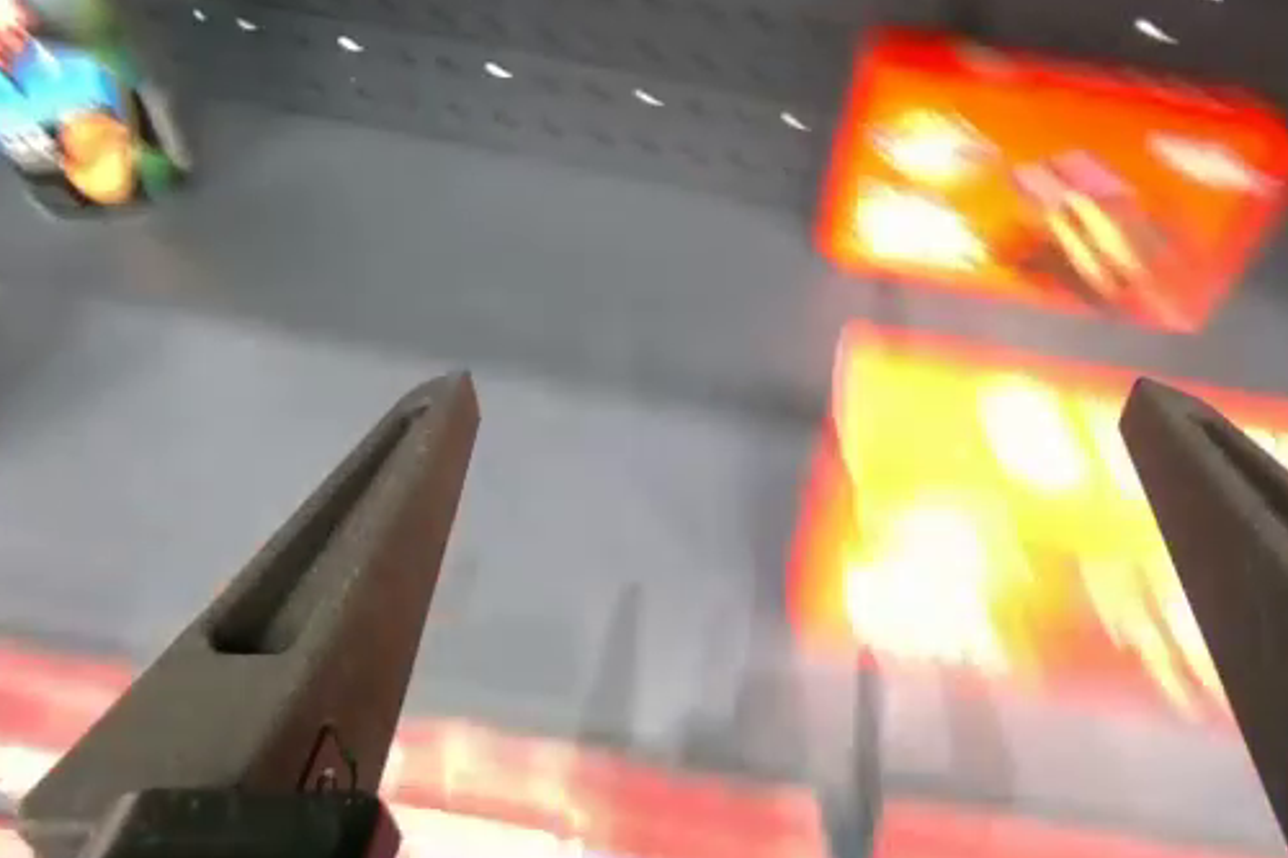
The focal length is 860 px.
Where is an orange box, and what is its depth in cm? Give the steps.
Position in the image: (1049, 184)
Opposite edges: (834, 141), (1270, 225)
Span in the image = √((1270 − 834)² + (225 − 141)²) = 444 px
Physical span ≈ 20.9 cm
Depth = focal length × physical span / span in the image = 860 × 20.9 / 444 = 40.5 cm
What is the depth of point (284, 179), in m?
0.42
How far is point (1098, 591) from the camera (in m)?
0.25
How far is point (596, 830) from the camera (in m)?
0.25
